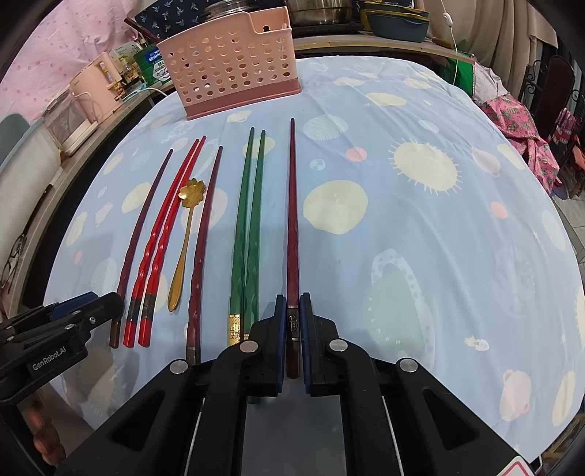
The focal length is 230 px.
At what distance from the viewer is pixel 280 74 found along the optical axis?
0.820 feet

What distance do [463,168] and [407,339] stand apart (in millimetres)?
161

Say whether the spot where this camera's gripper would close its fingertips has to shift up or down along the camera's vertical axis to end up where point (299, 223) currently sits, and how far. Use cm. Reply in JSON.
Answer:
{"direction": "up", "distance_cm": 5.2}

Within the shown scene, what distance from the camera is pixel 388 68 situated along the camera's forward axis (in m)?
0.314

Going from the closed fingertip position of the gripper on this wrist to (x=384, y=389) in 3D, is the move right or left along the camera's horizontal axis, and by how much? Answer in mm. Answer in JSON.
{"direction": "right", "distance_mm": 28}

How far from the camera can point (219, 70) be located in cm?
22.8

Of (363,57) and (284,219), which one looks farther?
(363,57)

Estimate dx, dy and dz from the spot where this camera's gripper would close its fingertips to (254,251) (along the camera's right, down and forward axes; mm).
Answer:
(-27, -33, 16)

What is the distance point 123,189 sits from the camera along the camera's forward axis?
231mm

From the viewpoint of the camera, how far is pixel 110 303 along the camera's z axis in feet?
0.412

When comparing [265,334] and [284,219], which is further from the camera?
[284,219]

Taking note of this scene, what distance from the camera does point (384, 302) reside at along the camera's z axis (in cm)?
11.7

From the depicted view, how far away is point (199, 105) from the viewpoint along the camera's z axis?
0.894 ft

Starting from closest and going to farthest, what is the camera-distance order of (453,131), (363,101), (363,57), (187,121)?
(453,131)
(363,101)
(187,121)
(363,57)

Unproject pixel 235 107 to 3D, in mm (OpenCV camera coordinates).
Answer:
(-86, -202, 278)

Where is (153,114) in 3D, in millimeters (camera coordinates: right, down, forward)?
(-308, -289, 364)

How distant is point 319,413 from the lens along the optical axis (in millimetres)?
93

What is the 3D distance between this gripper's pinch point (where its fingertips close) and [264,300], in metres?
0.019

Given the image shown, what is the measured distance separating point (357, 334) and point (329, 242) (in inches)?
2.34

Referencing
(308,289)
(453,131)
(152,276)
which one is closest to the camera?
(308,289)

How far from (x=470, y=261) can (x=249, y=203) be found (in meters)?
0.167

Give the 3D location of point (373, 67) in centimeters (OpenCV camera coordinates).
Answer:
(15.3, -34.5, 31.7)

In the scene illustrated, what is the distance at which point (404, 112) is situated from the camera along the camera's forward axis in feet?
0.677

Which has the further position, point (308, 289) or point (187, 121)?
point (187, 121)

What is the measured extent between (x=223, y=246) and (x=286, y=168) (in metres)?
0.084

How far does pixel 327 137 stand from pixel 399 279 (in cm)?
14.8
